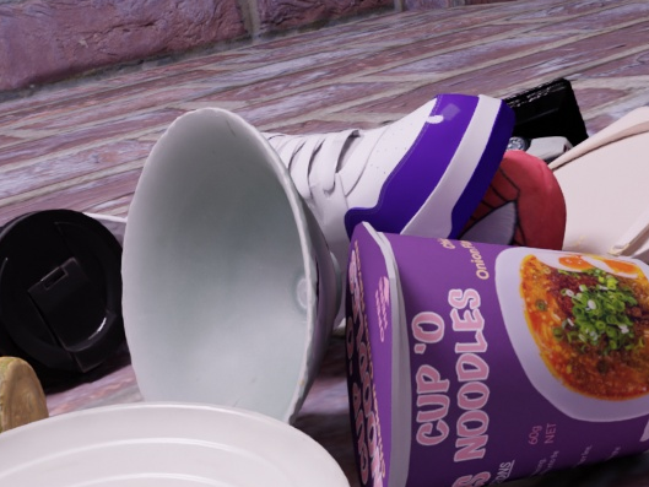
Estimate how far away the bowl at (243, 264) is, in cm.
53.2
